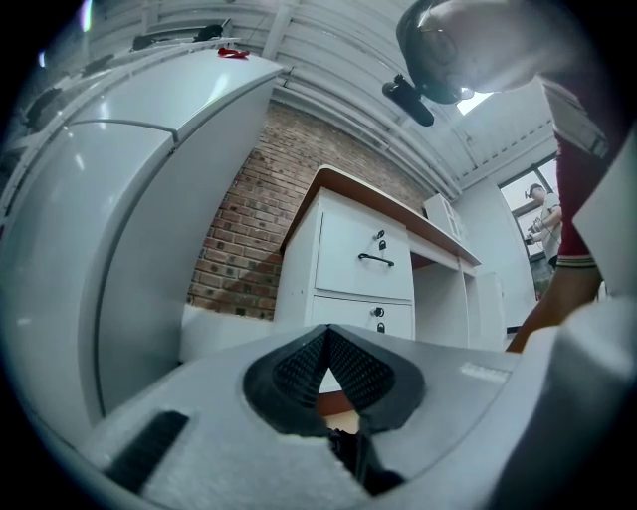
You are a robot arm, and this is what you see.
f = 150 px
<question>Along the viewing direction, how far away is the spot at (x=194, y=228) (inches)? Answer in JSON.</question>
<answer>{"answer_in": 18.5}</answer>
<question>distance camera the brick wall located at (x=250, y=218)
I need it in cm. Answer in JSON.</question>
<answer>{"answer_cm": 80.2}</answer>
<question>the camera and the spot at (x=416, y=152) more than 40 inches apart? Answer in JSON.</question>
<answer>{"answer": true}</answer>
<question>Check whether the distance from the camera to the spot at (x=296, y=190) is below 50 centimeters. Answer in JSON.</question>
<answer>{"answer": false}</answer>
